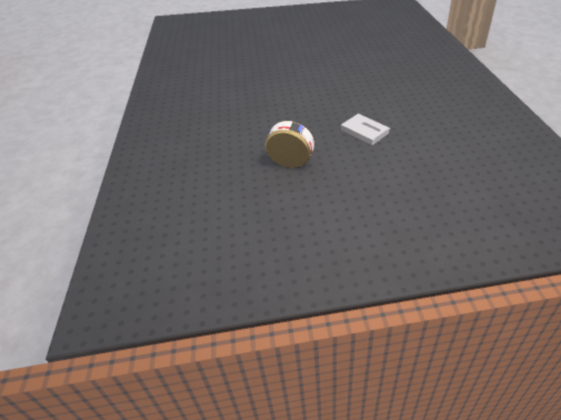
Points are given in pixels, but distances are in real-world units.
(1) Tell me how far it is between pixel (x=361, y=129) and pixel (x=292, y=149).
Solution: 17 cm
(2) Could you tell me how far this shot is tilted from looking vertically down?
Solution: 45°
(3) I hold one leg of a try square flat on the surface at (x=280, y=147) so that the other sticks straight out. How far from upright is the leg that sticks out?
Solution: 90°
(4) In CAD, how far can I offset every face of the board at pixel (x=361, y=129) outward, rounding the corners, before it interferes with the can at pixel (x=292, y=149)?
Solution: 11 cm
